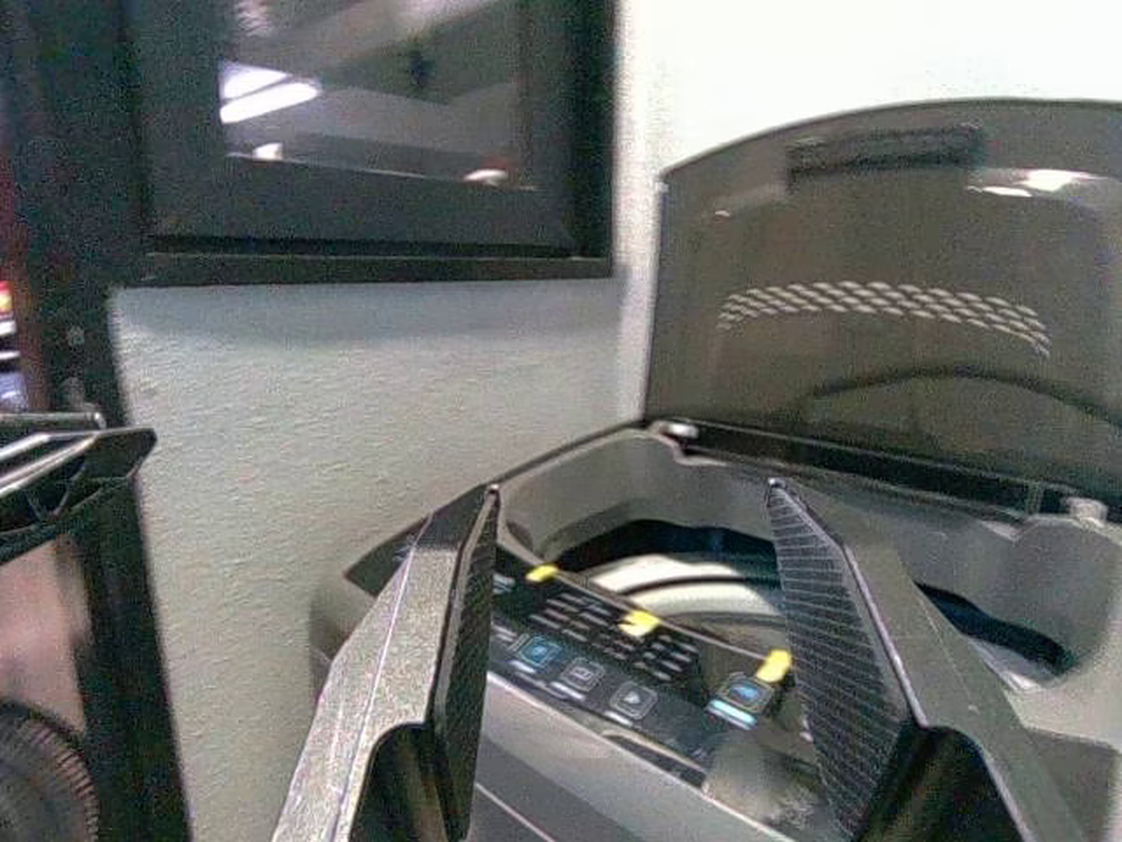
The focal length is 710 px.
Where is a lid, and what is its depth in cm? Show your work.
Pixel: (894, 279)
Endpoints: (884, 450), (896, 110)
Size in pixels = √((896 - 884)² + (450 - 110)²) = 340 px
Real size ≈ 26.5 cm
Distance = focal length · real size / size in pixels = 710 · 26.5 / 340 = 55.3 cm
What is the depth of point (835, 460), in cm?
59.3
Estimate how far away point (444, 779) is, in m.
0.071
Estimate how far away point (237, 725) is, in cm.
61.8
